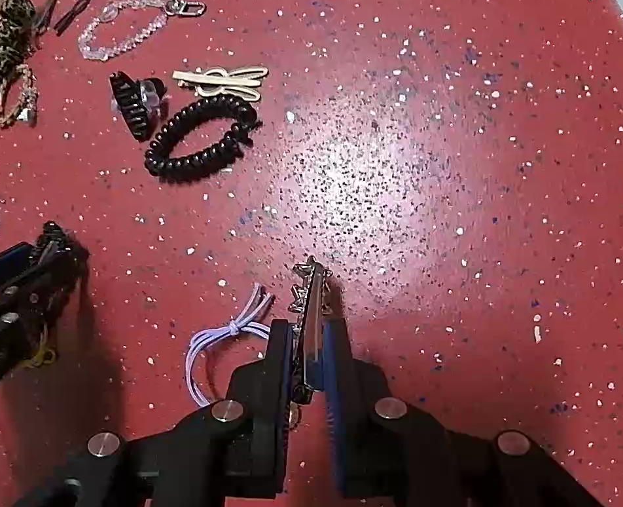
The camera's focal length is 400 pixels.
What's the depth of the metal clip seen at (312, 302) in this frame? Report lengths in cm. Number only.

14.3

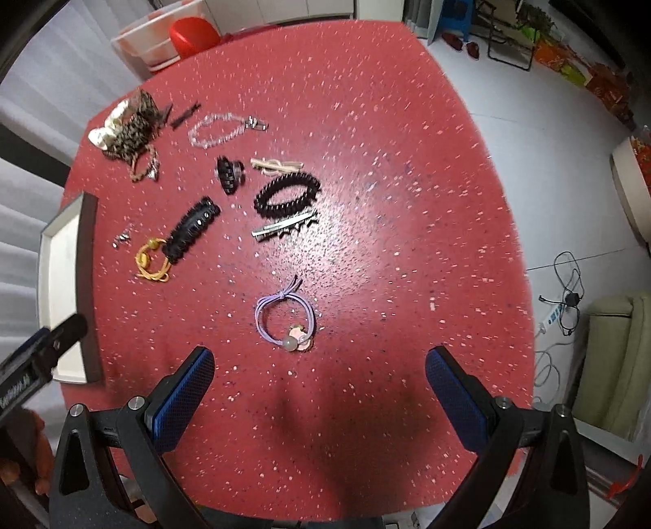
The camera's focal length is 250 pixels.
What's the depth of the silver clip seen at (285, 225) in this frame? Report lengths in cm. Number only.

23.0

